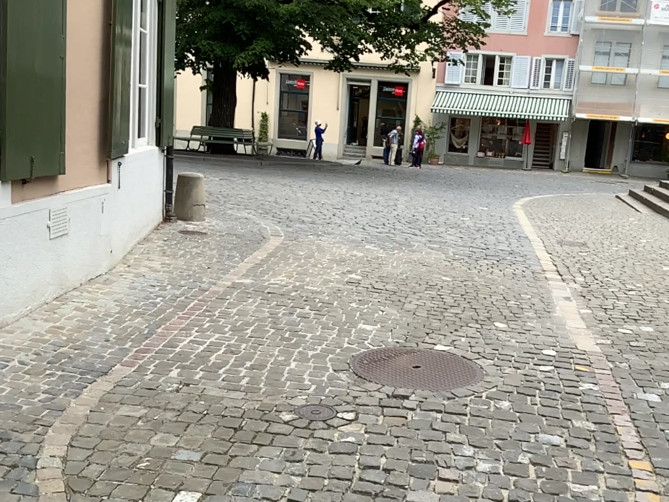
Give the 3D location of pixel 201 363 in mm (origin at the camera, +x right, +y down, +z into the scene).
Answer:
(-680, 578, 4137)

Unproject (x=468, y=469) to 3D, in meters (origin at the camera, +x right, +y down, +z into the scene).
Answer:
(0.52, 0.86, 3.11)

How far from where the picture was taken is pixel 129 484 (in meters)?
2.84

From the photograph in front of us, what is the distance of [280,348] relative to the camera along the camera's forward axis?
176 inches

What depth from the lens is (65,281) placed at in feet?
16.2

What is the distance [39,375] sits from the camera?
3.76m

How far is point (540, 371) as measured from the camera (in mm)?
4366

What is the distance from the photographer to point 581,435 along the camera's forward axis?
138 inches

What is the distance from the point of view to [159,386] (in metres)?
3.78

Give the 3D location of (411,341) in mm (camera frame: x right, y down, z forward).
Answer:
(463, 539, 4763)

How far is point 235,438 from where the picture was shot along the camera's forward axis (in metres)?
3.26

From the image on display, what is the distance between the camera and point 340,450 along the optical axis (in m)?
3.22
